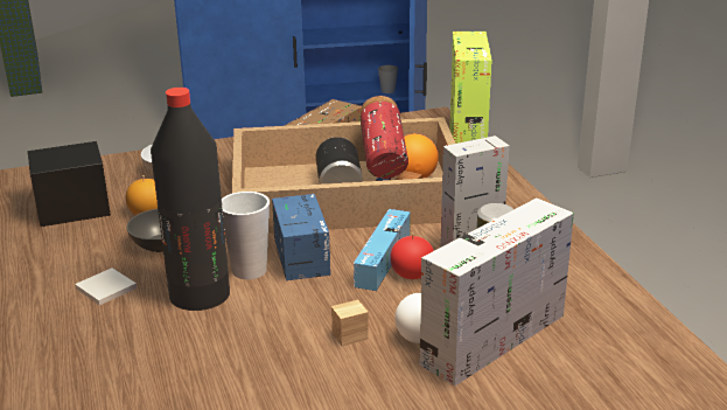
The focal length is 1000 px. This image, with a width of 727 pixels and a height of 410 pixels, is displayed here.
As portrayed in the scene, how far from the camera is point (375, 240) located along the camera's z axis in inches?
58.45

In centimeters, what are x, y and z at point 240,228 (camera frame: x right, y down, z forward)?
(-17.5, 3.3, 142.1)

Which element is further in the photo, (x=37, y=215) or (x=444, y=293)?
(x=37, y=215)

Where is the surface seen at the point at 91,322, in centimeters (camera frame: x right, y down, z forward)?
(-37.8, 16.4, 137.3)

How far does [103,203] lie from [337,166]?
394 mm

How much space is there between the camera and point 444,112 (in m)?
2.035

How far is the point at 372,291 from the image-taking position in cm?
143.7

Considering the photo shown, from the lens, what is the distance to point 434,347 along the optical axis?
1.242 m

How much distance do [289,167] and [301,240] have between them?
388mm

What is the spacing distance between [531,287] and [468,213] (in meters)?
0.205

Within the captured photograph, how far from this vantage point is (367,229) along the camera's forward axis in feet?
5.256

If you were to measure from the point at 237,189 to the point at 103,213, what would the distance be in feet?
0.825

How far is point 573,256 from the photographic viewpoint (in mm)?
1518

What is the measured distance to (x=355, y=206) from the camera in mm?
1589

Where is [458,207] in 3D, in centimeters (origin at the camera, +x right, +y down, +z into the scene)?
(13.7, 0.3, 144.6)

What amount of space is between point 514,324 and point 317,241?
1.054 ft

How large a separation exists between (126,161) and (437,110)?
0.634 meters

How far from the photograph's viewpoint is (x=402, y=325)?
129.3 centimetres

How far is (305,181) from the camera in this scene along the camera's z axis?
1.754m
